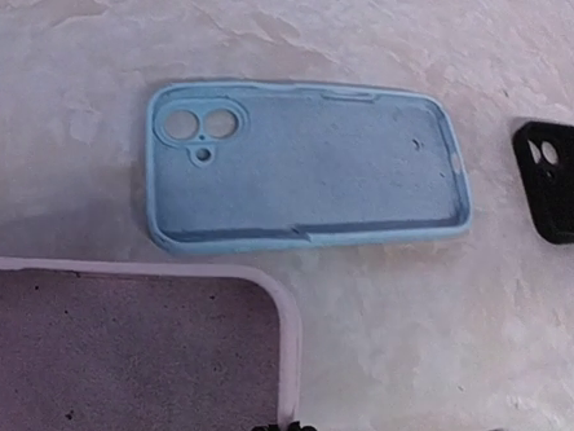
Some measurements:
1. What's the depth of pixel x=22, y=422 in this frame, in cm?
10.7
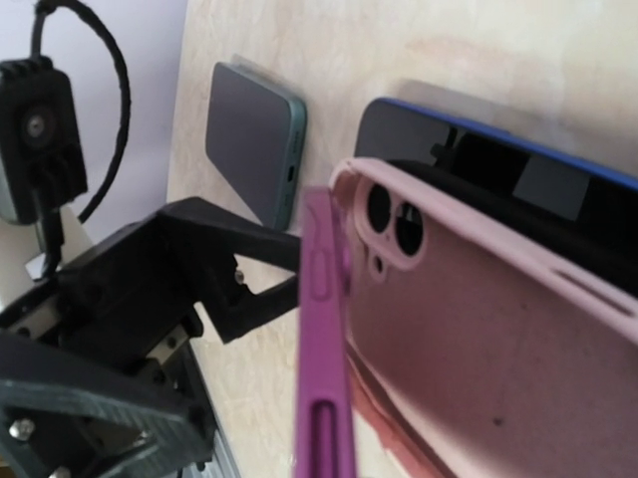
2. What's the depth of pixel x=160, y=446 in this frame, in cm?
12.4
